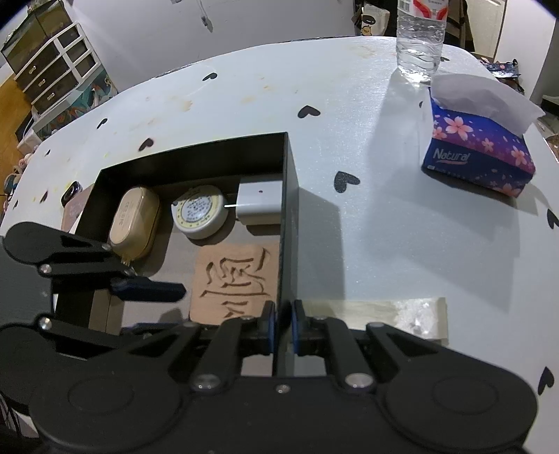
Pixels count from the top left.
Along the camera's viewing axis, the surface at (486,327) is 6.2 in out.
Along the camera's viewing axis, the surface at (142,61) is 33.0 in out.
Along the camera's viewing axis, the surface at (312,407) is 1.9 in out.
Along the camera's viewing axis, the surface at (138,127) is 14.0 in out.
